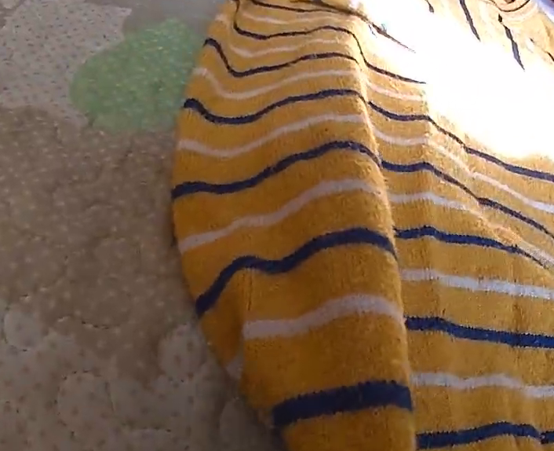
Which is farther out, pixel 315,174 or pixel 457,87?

Pixel 457,87.

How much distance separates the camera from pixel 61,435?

10.6 cm.

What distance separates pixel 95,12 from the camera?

22.3 cm.

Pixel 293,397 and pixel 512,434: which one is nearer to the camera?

Pixel 293,397.

